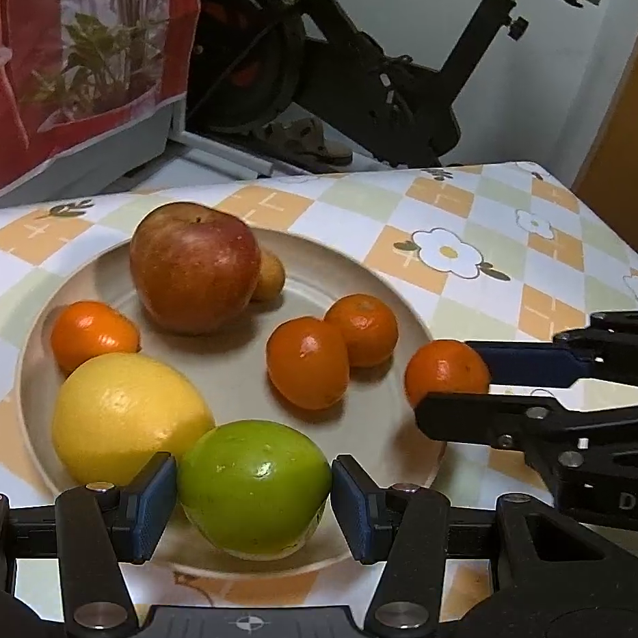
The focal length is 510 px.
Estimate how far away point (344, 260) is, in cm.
27.9
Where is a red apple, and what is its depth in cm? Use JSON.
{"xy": [194, 259], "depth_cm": 22.2}
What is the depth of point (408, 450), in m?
0.218
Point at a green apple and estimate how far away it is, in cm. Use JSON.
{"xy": [251, 481], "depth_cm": 13.8}
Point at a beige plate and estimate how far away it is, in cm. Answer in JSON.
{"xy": [373, 426], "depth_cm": 23.4}
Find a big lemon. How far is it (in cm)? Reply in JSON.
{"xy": [122, 407], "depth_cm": 16.9}
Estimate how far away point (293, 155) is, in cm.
129.2
